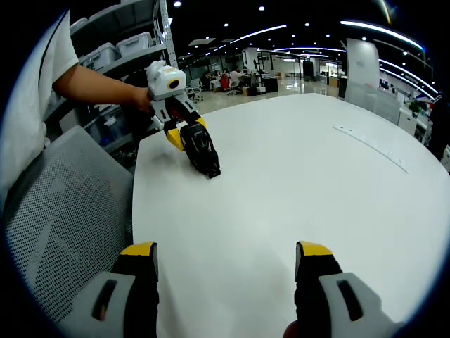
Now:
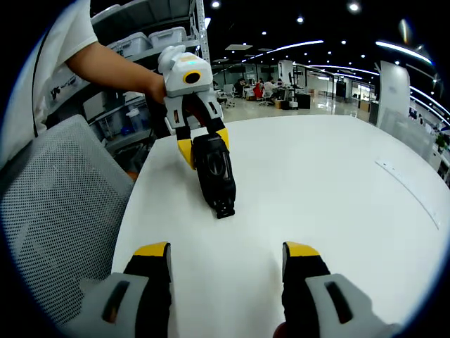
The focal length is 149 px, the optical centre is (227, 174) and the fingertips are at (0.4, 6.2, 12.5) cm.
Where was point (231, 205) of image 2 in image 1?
[217, 167]
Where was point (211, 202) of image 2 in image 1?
[202, 169]
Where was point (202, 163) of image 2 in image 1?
[191, 141]
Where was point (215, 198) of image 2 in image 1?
[203, 167]
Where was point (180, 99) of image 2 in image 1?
[163, 102]
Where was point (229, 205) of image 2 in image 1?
[215, 168]
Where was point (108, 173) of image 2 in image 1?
[111, 171]
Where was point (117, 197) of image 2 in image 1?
[122, 188]
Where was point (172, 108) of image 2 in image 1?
[158, 108]
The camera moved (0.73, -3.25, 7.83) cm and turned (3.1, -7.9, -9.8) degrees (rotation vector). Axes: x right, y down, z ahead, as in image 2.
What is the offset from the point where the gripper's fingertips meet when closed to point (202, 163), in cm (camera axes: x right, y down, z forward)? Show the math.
Match in image 1: (191, 141)
Lens distortion: too large to triangulate
Depth ≈ 18.9 cm
Right of the camera = (x - centre x) * depth / focal length = (202 - 227) * 18.9 / 149 = -3.2 cm
Down from the camera = (y - centre y) * depth / focal length = (163 - 174) * 18.9 / 149 = -1.4 cm
From the fingertips = (right, down, depth) - fingertips = (-3.2, -1.4, 18.9) - (0.4, 6.2, 12.5) = (-3.6, -7.6, 6.4) cm
Would the fingertips close on that exact spot? no
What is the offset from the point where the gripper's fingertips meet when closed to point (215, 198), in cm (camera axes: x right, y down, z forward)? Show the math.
Match in image 1: (203, 167)
Lens distortion: small
Corrected for the turn = (203, 167) rotated by (-3.1, 7.9, 9.8) degrees = (225, 173)
Disparity in y = 173 - 198 = -25 px
Pixels from centre = 173 - 174 = -1 px
Depth = (focal length * move down - pixels from centre * move ahead) / disparity = (149 * (-3.25) - (-1) * 7.83) / (-25) = (-484.25 - (-7.83)) / (-25) = -476.42 / (-25) = 19.1 cm
Right of the camera ≈ -1.6 cm
Down from the camera ≈ 3.2 cm
From the fingertips = (right, down, depth) - fingertips = (-1.6, 3.2, 19.1) - (0.4, 6.2, 12.5) = (-2.0, -3.0, 6.6) cm
Would the fingertips close on that exact spot? no
